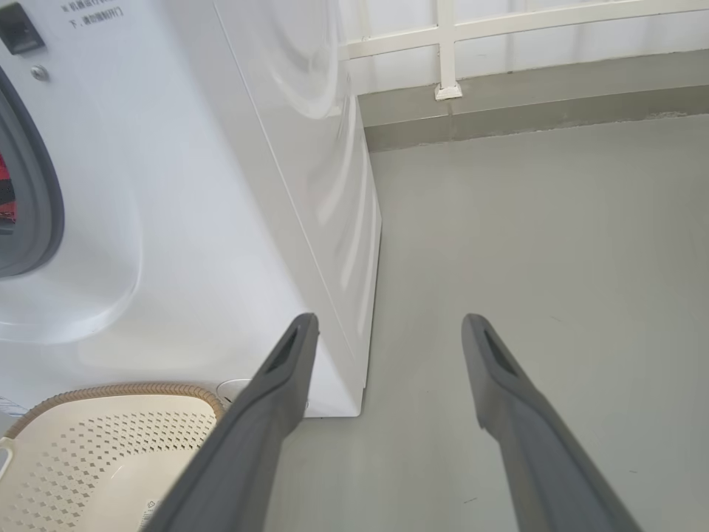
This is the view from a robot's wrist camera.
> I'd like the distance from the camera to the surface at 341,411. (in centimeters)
roughly 43.7 cm
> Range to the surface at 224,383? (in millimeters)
roughly 407 mm
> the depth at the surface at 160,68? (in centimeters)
roughly 18.9 cm
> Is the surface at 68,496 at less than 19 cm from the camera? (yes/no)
no
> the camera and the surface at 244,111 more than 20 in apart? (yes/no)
no
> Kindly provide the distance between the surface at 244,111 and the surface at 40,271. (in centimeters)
roughly 26.0 cm
